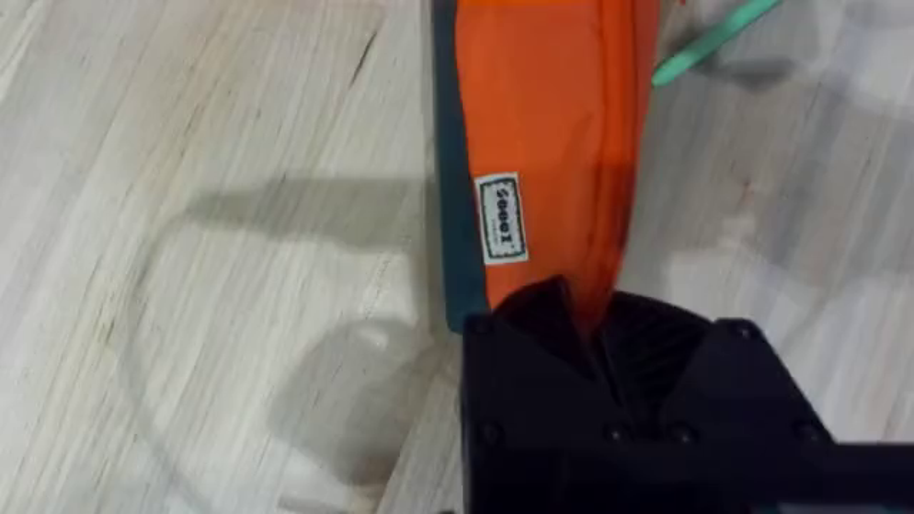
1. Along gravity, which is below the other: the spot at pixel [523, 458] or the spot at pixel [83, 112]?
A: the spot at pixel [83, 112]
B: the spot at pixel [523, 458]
A
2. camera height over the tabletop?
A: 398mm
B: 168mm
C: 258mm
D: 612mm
C
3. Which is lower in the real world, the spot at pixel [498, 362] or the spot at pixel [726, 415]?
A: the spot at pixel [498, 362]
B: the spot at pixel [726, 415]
A
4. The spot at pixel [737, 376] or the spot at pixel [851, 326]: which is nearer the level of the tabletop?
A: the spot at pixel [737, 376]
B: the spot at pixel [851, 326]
B
